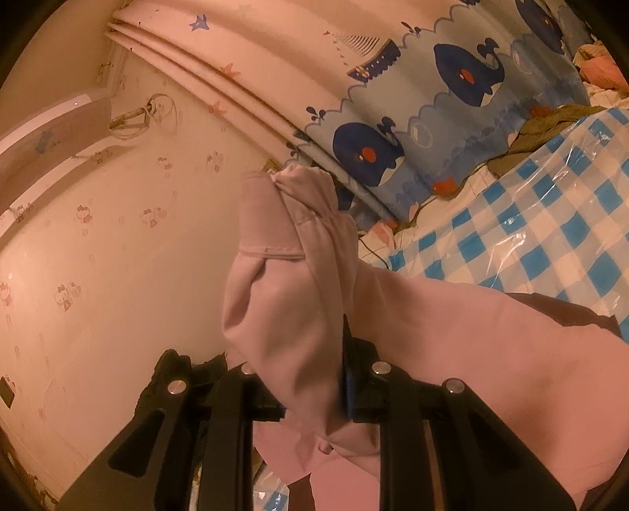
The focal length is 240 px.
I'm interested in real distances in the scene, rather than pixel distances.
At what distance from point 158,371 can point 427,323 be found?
2.057 ft

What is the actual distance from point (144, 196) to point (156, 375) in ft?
2.698

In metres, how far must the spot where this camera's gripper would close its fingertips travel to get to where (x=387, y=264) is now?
0.576

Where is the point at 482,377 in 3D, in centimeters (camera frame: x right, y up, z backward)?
(9.3, -6.3, -10.1)

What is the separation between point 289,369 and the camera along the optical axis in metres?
0.071

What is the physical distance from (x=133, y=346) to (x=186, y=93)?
46.32 inches

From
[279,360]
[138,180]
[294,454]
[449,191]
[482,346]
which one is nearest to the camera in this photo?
[279,360]

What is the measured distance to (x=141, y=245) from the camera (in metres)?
0.802

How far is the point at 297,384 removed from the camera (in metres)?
0.071

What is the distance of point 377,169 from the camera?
0.746 meters

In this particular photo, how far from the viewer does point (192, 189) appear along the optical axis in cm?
106.8

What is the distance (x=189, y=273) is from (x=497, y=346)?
3.305 feet

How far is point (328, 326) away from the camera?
0.079 meters

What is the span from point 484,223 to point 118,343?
1.124m

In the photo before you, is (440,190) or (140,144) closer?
(440,190)

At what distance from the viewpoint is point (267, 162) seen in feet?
3.338

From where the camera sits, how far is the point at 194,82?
0.692 m

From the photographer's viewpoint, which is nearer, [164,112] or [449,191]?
[449,191]

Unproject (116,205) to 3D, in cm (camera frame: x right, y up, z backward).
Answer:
(-87.6, 25.7, -77.4)

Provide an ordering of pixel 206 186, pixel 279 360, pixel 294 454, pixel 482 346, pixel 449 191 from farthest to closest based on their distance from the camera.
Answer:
pixel 206 186 → pixel 449 191 → pixel 294 454 → pixel 482 346 → pixel 279 360

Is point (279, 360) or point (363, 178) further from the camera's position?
point (363, 178)

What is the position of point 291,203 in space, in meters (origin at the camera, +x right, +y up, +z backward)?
(-0.008, 0.021, -0.082)

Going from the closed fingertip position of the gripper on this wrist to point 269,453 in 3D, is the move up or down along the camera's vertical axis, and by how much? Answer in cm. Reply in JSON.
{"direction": "down", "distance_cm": 33.2}

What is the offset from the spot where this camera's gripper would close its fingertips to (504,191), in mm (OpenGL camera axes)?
(418, 198, -269)

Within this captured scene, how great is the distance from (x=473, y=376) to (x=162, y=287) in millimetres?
973

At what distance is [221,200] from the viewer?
115.1cm

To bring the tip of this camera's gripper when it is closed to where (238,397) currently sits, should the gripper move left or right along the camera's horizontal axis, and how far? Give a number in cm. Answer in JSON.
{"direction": "left", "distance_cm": 2.5}
